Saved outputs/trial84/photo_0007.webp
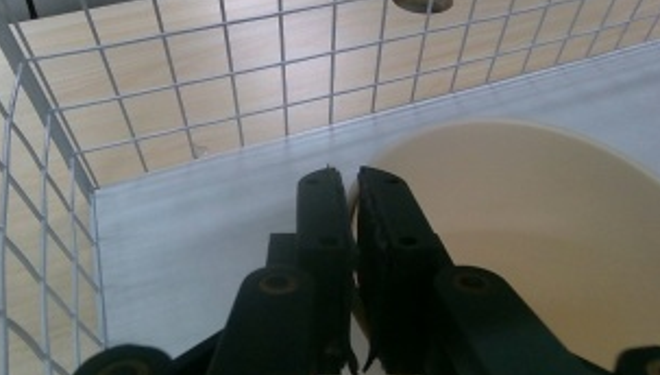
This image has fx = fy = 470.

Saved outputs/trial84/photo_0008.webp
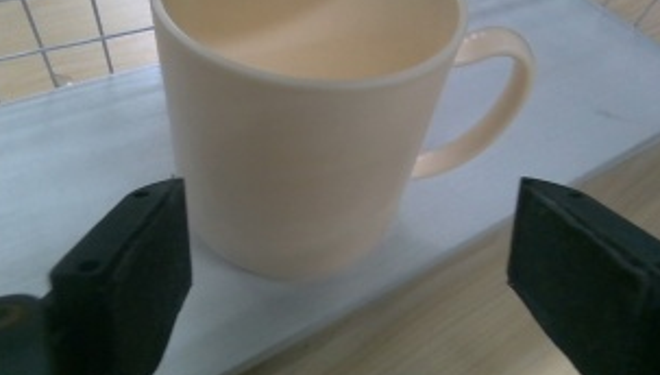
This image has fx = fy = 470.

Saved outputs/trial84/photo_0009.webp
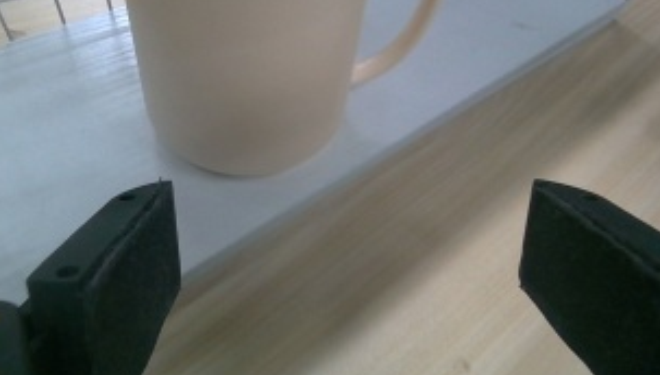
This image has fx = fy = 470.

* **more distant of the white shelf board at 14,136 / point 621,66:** Point 621,66
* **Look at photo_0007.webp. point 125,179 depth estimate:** 230 mm
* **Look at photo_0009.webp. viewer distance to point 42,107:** 196 mm
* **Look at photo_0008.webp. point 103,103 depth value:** 209 mm
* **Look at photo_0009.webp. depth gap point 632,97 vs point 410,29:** 98 mm
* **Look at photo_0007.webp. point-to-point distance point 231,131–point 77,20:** 192 mm
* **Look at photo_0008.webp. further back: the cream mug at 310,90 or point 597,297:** The cream mug at 310,90
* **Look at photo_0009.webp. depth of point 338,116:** 198 mm
